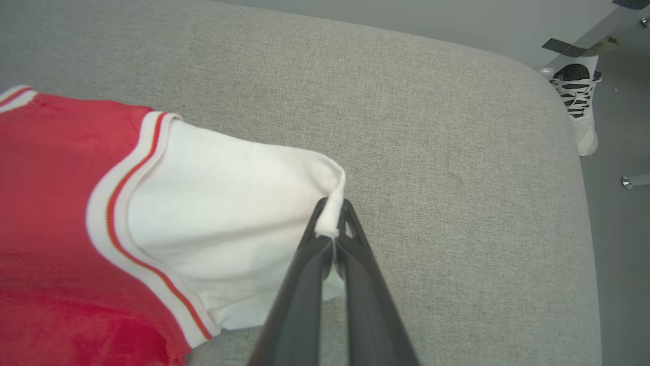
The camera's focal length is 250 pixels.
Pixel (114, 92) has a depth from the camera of 209 mm.
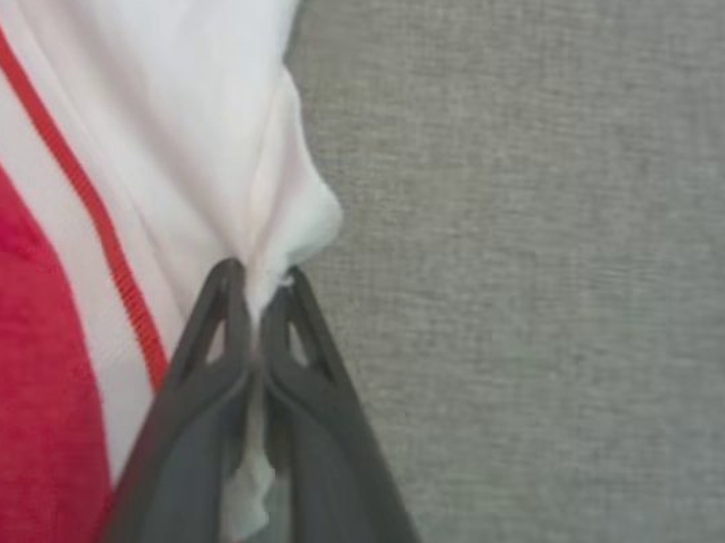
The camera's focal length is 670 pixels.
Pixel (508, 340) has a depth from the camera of 134 mm.
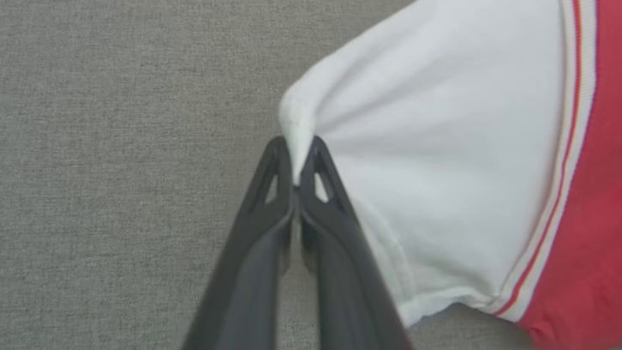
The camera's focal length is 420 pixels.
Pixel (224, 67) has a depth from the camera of 228 mm.
